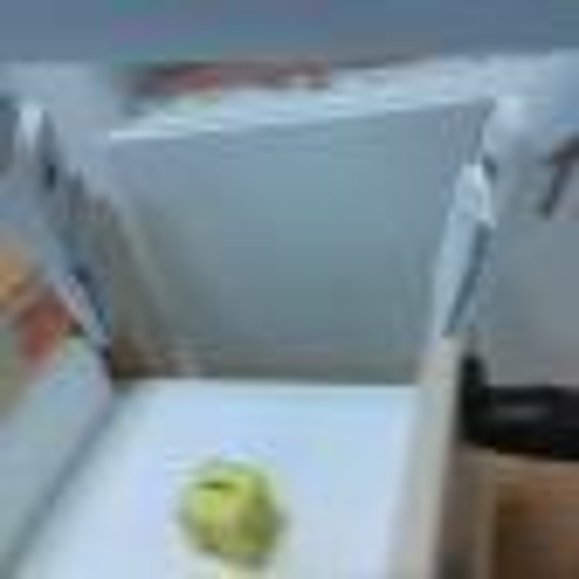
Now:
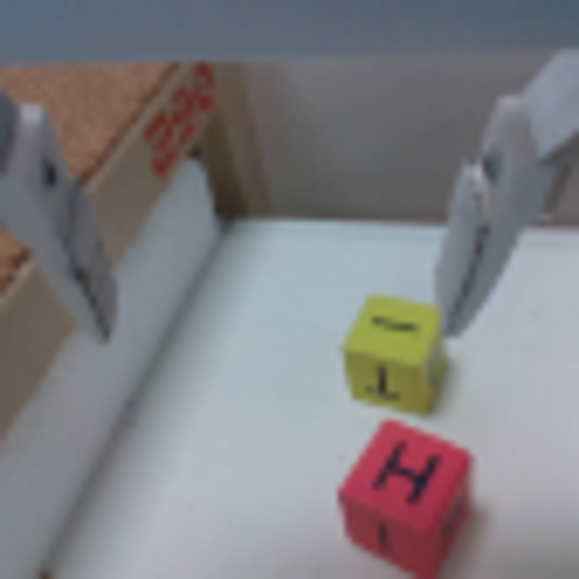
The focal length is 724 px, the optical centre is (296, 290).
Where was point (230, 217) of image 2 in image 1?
[128, 378]
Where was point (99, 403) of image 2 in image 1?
out of view
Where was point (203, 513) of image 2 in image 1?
out of view
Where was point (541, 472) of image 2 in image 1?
out of view
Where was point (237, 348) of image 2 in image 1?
[106, 506]
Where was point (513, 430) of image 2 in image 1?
out of view
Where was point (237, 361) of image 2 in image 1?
[103, 520]
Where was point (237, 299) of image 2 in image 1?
[116, 459]
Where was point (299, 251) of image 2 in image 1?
[179, 410]
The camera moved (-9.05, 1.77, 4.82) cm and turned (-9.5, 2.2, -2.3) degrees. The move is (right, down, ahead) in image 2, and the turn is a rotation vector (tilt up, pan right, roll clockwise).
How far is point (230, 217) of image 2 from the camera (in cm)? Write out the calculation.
In image 1: (128, 378)
Lens distortion: small
Without the rotation = (128, 378) rotated by (9.5, -2.2, 2.3) degrees = (98, 250)
Parallax in x = 98 - 230 = -132 px
Pixels from centre = 98 - 296 = -198 px
Depth = (focal length * move right - pixels from centre * move ahead) / parallax = (724 * (-9.05) - (-198) * 4.82) / (-132) = (-6552.2 - (-954.36)) / (-132) = -5597.84 / (-132) = 42.4 cm
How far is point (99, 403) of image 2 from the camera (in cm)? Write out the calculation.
In image 1: out of view, so can't triangulate
Estimated depth: about 31.2 cm
